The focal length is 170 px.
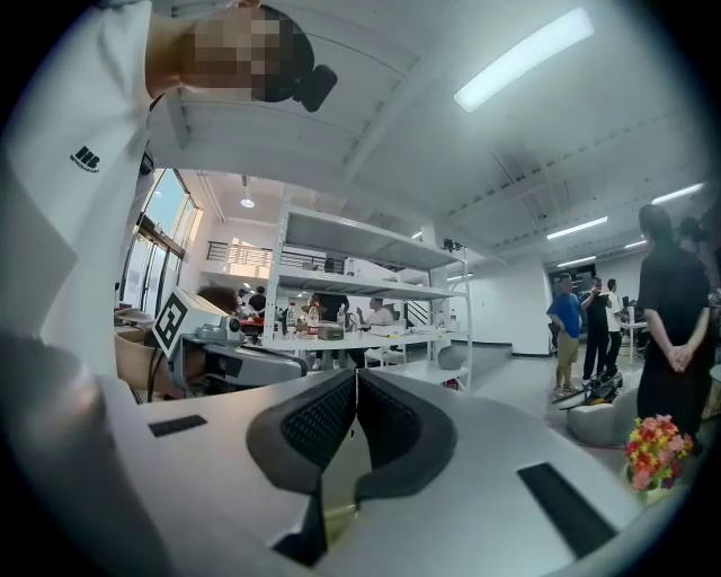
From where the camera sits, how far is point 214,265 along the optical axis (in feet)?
19.285

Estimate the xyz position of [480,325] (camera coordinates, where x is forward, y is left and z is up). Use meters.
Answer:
(4.912, -4.128, -1.371)

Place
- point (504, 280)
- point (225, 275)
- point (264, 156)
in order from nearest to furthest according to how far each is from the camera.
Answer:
point (264, 156) → point (504, 280) → point (225, 275)

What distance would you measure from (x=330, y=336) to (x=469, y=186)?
2.695 meters

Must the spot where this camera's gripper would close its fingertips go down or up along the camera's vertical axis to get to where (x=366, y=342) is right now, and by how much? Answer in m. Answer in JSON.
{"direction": "down", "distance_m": 0.348}

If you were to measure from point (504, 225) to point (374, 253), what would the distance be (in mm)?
3136

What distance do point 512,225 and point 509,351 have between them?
377.4 centimetres

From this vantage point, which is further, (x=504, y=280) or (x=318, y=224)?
(x=504, y=280)

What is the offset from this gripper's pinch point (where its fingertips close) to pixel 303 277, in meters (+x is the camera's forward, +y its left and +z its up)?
(0.940, 0.349, 0.099)

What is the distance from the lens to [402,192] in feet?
7.686

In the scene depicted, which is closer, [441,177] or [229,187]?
[441,177]

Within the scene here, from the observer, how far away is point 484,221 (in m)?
2.749

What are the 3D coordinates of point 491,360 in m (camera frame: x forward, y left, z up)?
(3.682, -3.641, -2.067)

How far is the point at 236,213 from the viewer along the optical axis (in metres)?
6.354

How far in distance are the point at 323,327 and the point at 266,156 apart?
2.058 metres

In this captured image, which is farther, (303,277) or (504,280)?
(504,280)

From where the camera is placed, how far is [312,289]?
62.37 inches

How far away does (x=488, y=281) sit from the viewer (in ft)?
15.832

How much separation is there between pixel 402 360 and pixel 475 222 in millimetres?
2959

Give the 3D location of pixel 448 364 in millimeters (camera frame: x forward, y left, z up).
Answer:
(1594, -973, -864)

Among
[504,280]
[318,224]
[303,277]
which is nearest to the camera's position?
[303,277]

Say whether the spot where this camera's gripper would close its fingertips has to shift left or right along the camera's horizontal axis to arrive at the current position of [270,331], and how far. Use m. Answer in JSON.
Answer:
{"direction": "left", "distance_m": 0.486}

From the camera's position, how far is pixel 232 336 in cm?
18.7

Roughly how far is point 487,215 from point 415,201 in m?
1.500

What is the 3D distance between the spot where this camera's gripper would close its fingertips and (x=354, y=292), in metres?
1.657

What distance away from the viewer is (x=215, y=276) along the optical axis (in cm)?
627.6

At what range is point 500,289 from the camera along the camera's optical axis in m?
4.448
